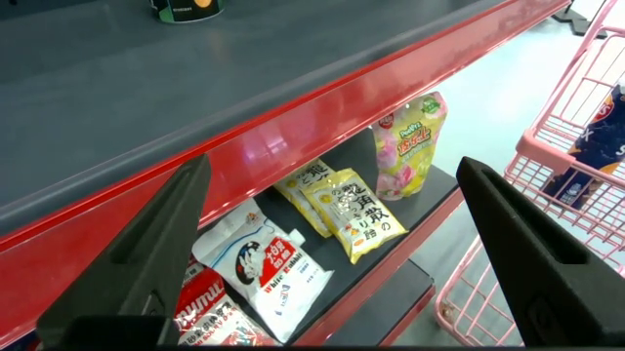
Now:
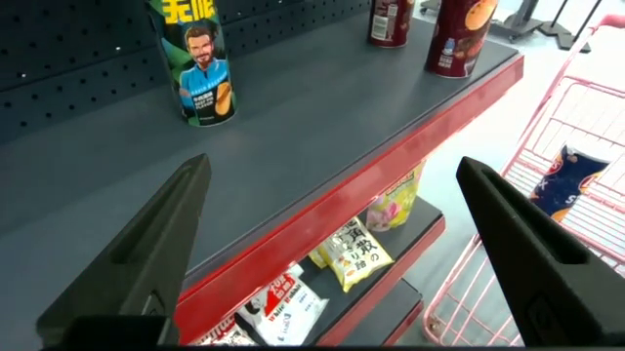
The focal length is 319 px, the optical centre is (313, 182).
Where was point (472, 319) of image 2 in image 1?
[488, 305]
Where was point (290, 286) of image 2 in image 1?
[290, 254]
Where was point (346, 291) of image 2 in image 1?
[353, 262]
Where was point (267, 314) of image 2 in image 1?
[262, 285]
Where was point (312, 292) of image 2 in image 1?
[314, 263]
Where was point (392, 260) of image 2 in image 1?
[405, 231]
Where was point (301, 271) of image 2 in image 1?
[302, 240]
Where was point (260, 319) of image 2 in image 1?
[254, 290]
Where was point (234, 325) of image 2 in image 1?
[224, 295]
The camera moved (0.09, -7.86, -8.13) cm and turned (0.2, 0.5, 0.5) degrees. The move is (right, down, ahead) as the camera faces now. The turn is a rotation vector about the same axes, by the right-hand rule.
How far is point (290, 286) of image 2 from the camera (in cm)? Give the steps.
In image 1: (290, 254)
Lens distortion: small
Corrected for the turn = (290, 254) rotated by (-0.2, -0.5, -0.5) degrees = (288, 255)
Shift in y = 255 - 286 = -31 px
Pixels from centre = 255 - 182 = 73 px
Depth = (focal length × move down - pixels from centre × move ahead) / shift = (319 × (-7.86) - 73 × (-8.13)) / (-31) = (-2507.34 - (-593.49)) / (-31) = -1913.85 / (-31) = 61.7 cm
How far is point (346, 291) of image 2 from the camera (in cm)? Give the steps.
In image 1: (353, 262)
Lens distortion: small
Corrected for the turn = (353, 262) rotated by (-0.2, -0.5, -0.5) degrees = (351, 263)
Shift in y = 263 - 291 = -28 px
Pixels from centre = 263 - 182 = 81 px
Depth = (focal length × move down - pixels from centre × move ahead) / shift = (319 × (-7.86) - 81 × (-8.13)) / (-28) = (-2507.34 - (-658.53)) / (-28) = -1848.81 / (-28) = 66.0 cm
